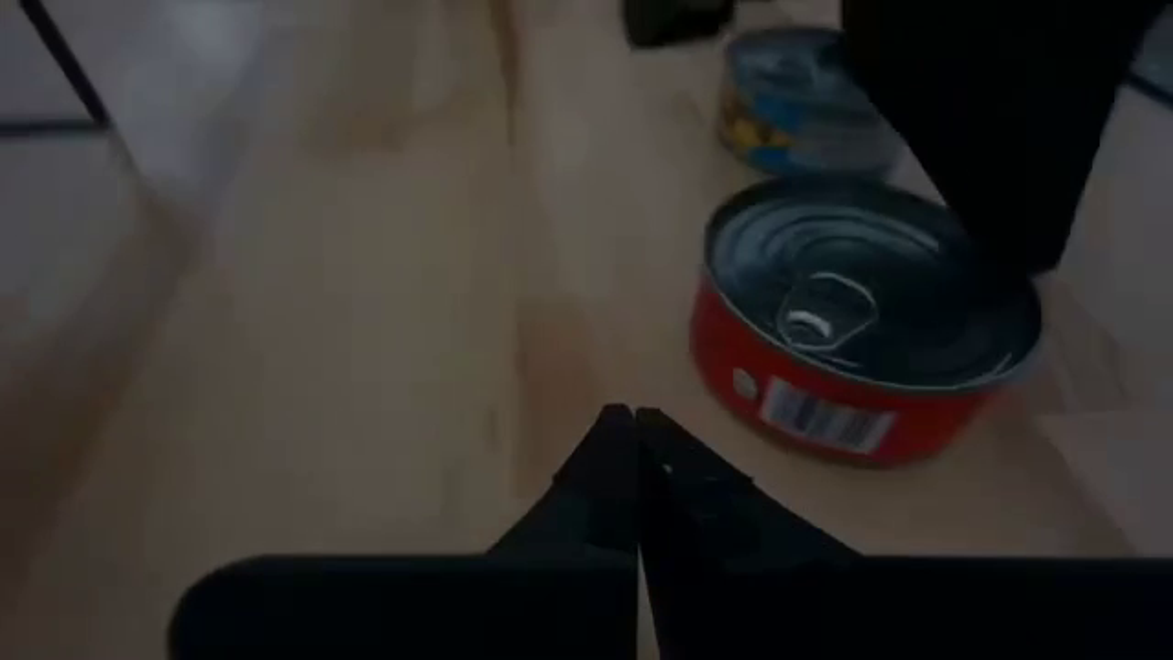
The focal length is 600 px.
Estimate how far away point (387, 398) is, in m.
0.16
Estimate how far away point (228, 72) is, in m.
0.30
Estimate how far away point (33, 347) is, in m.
0.17
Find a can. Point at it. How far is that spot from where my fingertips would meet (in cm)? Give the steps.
Where the fingertips would meet: pixel (645, 439), depth ≈ 11.0 cm
Can: pixel (866, 332), depth ≈ 13.7 cm
Ahead = object depth - fingertip depth = 13.7 - 11.0 = 2.7 cm
Right of the fingertips ≈ 5.4 cm
Down from the fingertips ≈ -2.0 cm
Total distance = sqrt(ahead^2 + right^2 + down^2) = sqrt(2.7^2 + 5.4^2 + (-2.0)^2) = 6.4 cm
